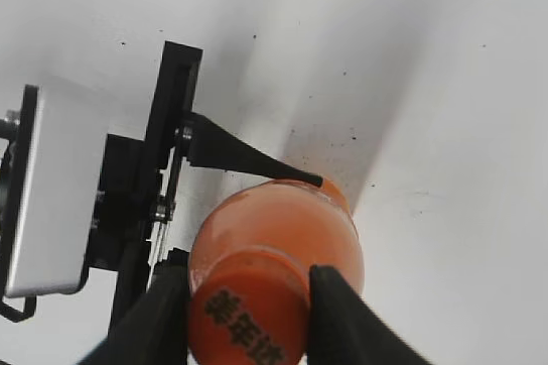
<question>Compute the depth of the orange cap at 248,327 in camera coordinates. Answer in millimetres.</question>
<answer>Approximately 112 mm.</answer>
